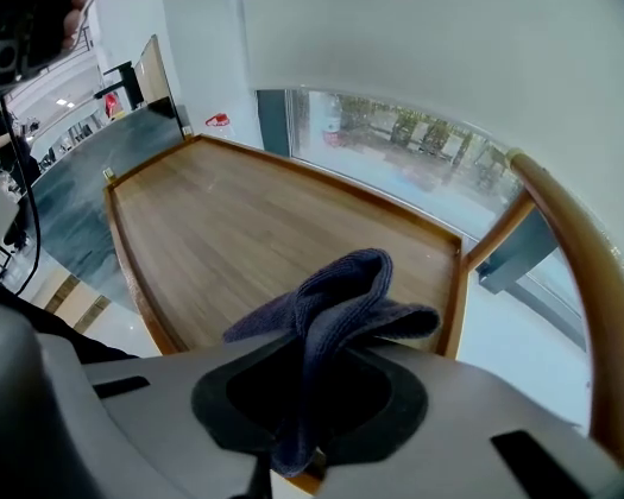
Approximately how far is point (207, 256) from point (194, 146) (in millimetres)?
382

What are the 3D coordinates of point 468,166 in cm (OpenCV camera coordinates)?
(46.4, -24.4, 39.6)

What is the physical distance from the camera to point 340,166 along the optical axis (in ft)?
2.28

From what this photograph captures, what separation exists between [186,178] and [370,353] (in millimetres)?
390

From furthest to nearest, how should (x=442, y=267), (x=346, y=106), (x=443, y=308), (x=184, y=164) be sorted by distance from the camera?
1. (x=346, y=106)
2. (x=184, y=164)
3. (x=442, y=267)
4. (x=443, y=308)

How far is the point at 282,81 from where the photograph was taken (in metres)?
0.37

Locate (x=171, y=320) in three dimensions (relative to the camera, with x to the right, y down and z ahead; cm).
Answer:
(-13.5, 6.8, 14.2)

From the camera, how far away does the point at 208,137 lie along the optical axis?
38.7cm

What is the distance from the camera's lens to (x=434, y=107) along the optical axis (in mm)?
214

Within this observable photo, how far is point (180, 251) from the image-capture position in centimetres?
19.2

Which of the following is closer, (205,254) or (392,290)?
(392,290)

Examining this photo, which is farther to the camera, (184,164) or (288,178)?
(184,164)

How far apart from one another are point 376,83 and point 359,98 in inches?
1.93

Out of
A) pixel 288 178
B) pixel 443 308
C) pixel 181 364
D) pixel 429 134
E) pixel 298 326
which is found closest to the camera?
pixel 181 364

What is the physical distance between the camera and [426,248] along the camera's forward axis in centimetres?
19.1

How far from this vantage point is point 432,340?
0.13 meters

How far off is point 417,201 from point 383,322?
2.061ft

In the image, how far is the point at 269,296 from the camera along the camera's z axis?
0.16m

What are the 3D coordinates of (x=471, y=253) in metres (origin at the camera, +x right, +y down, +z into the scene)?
(0.188, 0.006, 0.169)

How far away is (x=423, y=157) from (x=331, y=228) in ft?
1.68

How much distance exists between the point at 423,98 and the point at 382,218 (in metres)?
0.23

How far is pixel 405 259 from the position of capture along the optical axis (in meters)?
0.18

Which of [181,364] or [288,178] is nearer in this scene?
[181,364]
